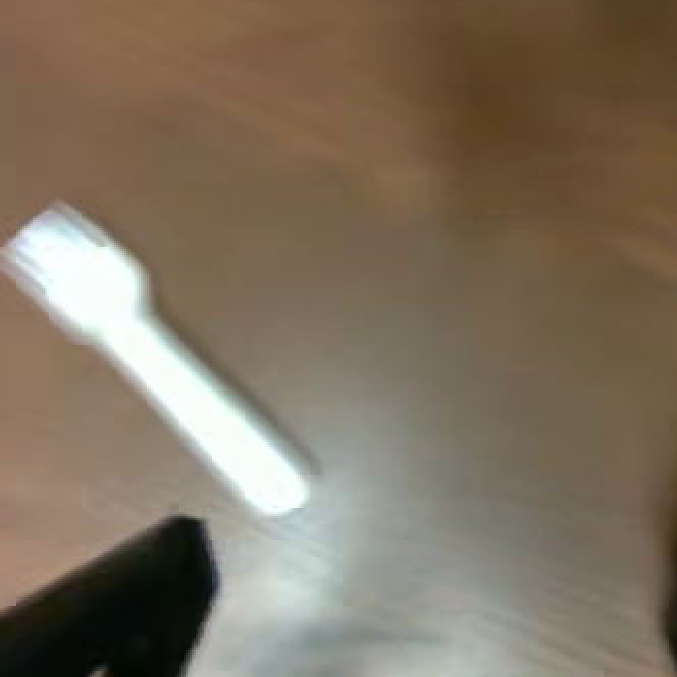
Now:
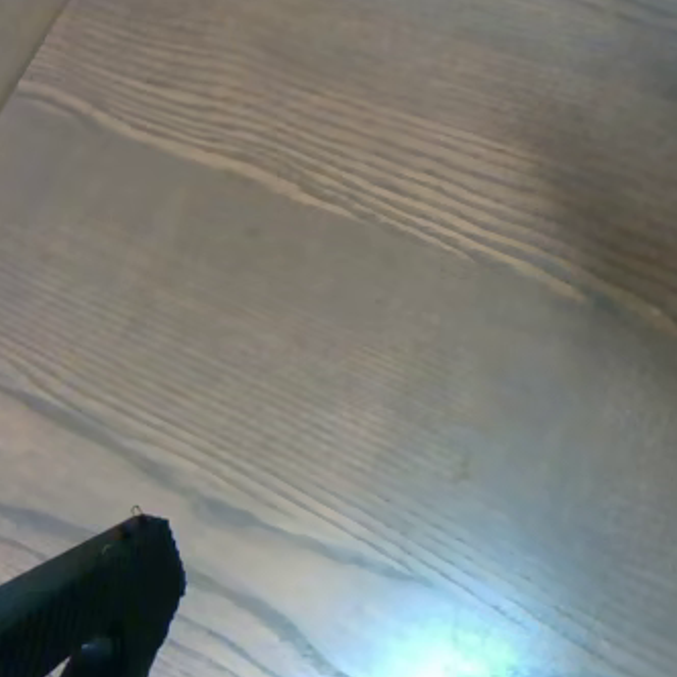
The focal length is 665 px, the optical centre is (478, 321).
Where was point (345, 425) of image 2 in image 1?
[16, 328]
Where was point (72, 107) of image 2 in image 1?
out of view
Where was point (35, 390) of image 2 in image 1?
out of view
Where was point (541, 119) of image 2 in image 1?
out of view
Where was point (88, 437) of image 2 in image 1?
out of view
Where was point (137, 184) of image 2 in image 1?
out of view
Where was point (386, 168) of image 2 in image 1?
out of view
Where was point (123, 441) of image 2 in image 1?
out of view
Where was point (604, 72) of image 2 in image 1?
out of view
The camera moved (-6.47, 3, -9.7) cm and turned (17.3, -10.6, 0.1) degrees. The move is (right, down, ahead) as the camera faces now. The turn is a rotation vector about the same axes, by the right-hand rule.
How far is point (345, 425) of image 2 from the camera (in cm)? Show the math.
Match in image 1: (16, 328)
Lens distortion: small
Corrected for the turn = (16, 328) rotated by (-17.3, 10.6, -0.1) degrees = (163, 525)
Disparity in x = 163 - 345 = -182 px
Pixels from centre = 163 - 478 = -315 px
Depth = (focal length · move right - pixels from centre · move ahead) / disparity = (665 · (-6.47) - (-315) · (-9.7)) / (-182) = (-4302.55 - 3055.5) / (-182) = -7358.05 / (-182) = 40.4 cm
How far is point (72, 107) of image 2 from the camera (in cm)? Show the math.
Match in image 1: out of view, so can't triangulate
Depth by eye ≈ 47.8 cm
